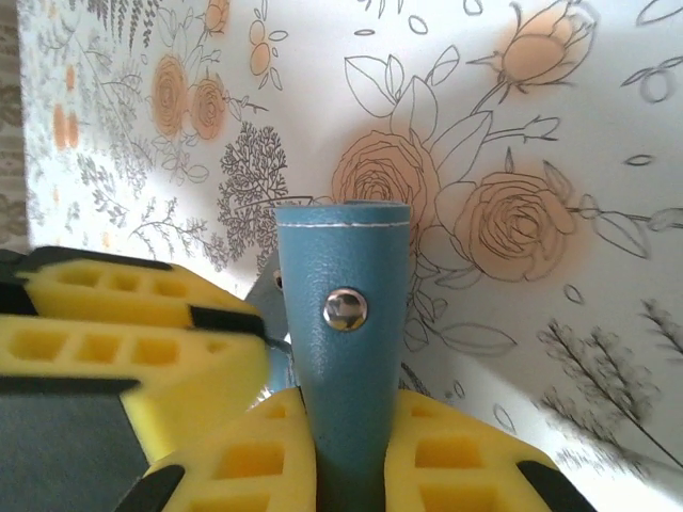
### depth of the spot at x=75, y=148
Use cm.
33.2

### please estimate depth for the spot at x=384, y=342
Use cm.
6.6

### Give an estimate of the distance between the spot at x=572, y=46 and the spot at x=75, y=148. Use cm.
36.4

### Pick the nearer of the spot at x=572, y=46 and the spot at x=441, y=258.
spot at x=572, y=46

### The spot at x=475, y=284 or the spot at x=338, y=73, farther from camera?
spot at x=338, y=73

